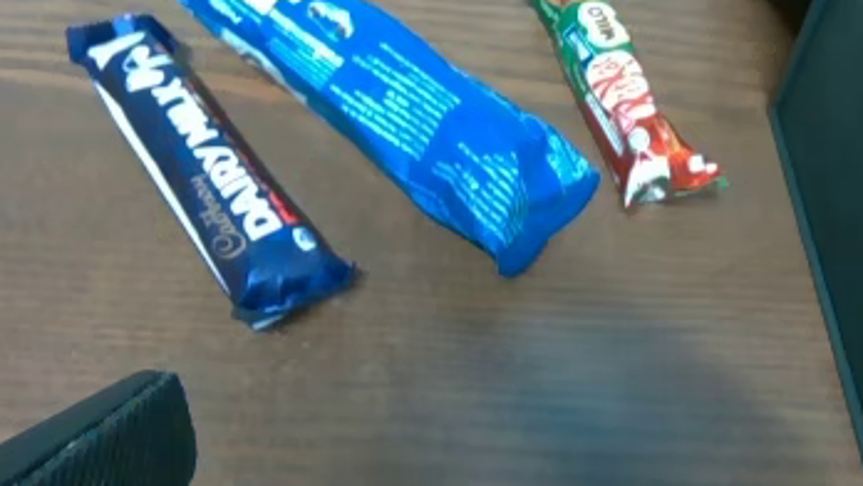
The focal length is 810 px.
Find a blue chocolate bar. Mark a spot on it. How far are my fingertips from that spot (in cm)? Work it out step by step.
Where the fingertips would meet: at (546, 417), depth: about 9.5 cm
Blue chocolate bar: at (494, 177), depth: about 25.6 cm
Ahead = object depth - fingertip depth = 25.6 - 9.5 = 16.1 cm
Right of the fingertips: about -1.8 cm
Down from the fingertips: about -1.9 cm
Total distance = sqrt(ahead^2 + right^2 + down^2) = sqrt(16.1^2 + (-1.8)^2 + (-1.9)^2) = 16.3 cm
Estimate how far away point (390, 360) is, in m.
0.241
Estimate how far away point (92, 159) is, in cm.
27.9
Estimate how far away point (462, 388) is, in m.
0.238
